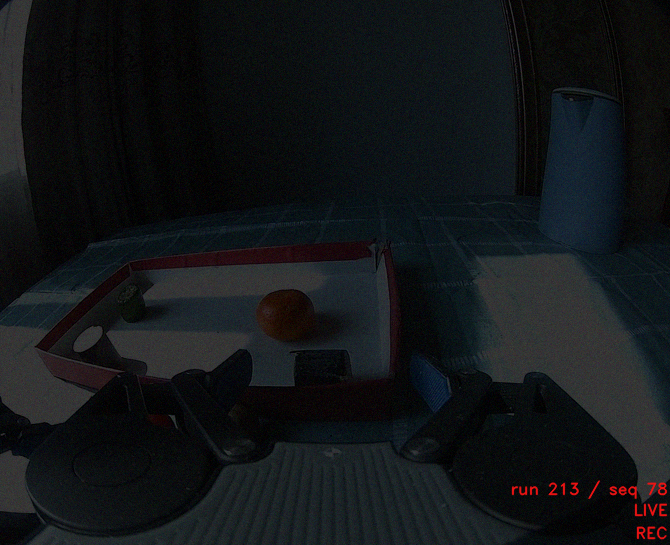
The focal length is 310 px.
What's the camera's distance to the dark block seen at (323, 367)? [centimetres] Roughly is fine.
approx. 16 cm

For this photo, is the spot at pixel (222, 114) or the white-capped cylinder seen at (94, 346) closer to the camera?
the white-capped cylinder seen at (94, 346)

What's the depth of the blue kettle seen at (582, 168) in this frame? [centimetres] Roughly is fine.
approx. 30 cm

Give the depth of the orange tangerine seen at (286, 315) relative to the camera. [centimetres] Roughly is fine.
approx. 23 cm

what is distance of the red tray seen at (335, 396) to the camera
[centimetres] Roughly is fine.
approx. 15 cm

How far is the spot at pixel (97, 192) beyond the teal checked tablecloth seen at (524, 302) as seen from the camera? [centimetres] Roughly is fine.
approx. 51 cm

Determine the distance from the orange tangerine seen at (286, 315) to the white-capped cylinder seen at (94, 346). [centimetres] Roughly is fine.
approx. 16 cm

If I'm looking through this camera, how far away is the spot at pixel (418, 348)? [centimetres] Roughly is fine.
approx. 22 cm

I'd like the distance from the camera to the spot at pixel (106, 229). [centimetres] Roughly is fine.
approx. 81 cm

